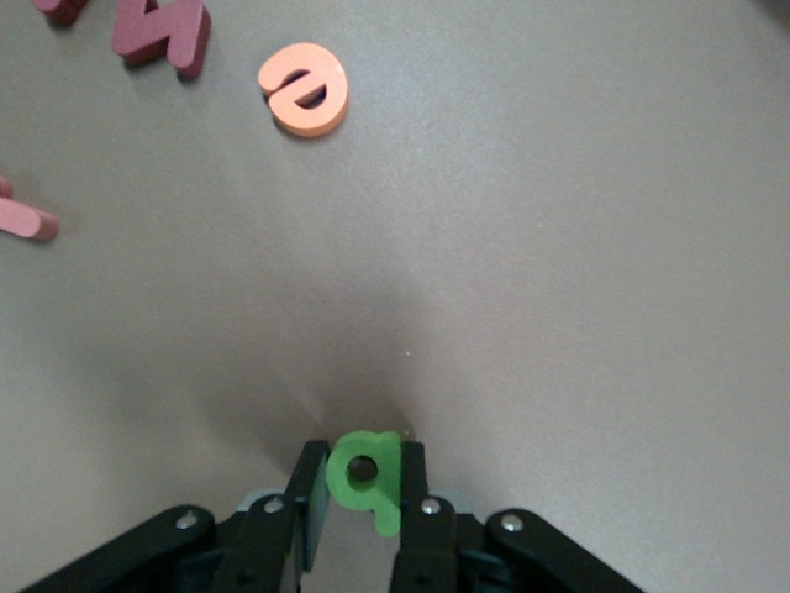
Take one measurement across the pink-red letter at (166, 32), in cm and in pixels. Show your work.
Actual span: about 2.7 cm
Endpoints: (114, 24), (207, 40)
Apparent span = sqrt((207 - 114)^2 + (40 - 24)^2) = 94 px
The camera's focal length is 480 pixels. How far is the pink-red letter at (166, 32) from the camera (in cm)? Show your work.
Distance from the camera = focal length * actual span / apparent span = 480 * 2.7 / 94 = 13.8 cm
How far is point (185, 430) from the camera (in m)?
0.16
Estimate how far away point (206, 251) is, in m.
0.15
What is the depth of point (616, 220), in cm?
16.2
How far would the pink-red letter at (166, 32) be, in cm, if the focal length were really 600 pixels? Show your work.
Distance from the camera = focal length * actual span / apparent span = 600 * 2.7 / 94 = 17.2 cm
